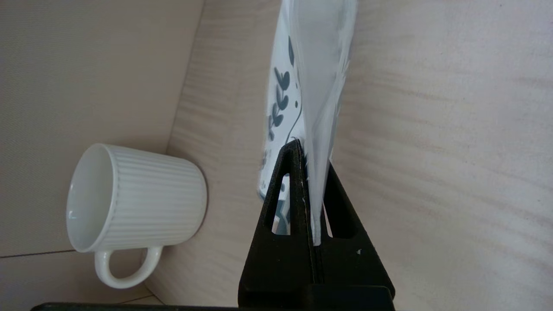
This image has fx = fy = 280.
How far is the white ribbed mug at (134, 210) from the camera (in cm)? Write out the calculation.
Physical size ~ 12.6 cm
Endpoints: (120, 288), (146, 152)
Apparent size = sqrt((146 - 120)**2 + (288 - 152)**2) = 138 px
Distance from the camera = focal length * physical size / apparent size = 280 * 12.6 / 138 = 25.6 cm
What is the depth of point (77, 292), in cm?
30.1
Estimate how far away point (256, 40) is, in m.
0.281
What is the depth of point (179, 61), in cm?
34.9
